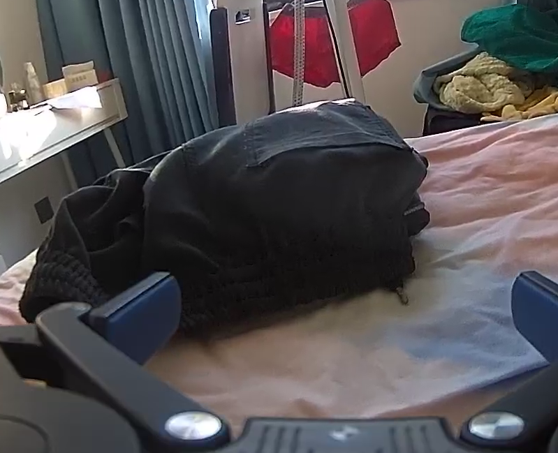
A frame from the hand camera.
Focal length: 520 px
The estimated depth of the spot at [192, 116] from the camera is 190.1 cm.
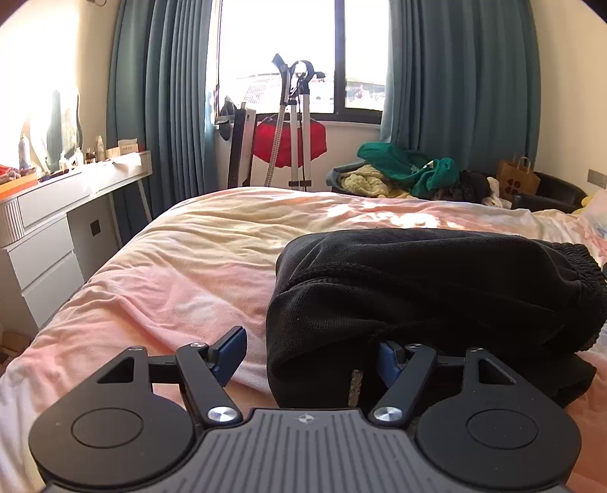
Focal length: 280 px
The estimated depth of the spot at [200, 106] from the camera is 151.8 cm.
